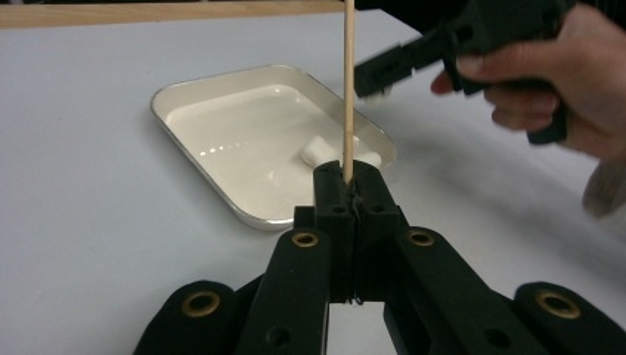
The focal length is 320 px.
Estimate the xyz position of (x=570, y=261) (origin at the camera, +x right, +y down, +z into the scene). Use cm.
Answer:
(20.2, 6.5, 24.9)

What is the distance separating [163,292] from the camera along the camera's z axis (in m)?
0.160

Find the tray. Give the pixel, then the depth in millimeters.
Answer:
(236, 133), 254 millimeters

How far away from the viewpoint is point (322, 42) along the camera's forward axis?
0.417 meters

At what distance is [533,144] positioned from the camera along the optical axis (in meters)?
0.235

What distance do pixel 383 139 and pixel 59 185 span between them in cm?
22.7

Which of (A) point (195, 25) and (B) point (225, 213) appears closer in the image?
(B) point (225, 213)

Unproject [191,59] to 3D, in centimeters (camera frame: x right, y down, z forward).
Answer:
(-12.0, -11.6, 31.3)

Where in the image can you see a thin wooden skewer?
(347,89)

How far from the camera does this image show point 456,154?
0.313 metres

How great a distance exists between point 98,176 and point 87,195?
0.016m

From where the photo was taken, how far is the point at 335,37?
438 mm

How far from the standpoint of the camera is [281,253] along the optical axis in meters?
0.068

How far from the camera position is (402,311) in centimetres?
7.0

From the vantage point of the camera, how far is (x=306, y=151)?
0.237m

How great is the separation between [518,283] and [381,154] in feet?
0.443

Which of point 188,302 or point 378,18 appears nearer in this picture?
point 188,302

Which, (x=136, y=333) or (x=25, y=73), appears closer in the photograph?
(x=136, y=333)

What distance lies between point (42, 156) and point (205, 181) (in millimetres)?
99
